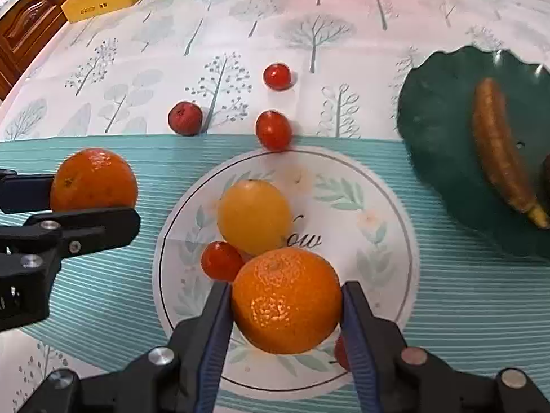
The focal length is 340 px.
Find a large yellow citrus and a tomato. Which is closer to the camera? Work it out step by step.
Large yellow citrus: at (254, 212), depth ≈ 22.4 cm
Tomato: at (273, 128), depth ≈ 27.9 cm
Depths: 22.4 < 27.9
Answer: large yellow citrus
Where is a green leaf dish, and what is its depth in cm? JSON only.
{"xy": [549, 118], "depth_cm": 27.0}
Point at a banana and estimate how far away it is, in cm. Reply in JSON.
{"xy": [496, 144], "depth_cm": 22.8}
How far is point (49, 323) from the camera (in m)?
0.243
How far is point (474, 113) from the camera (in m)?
0.256
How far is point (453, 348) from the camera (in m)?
0.200
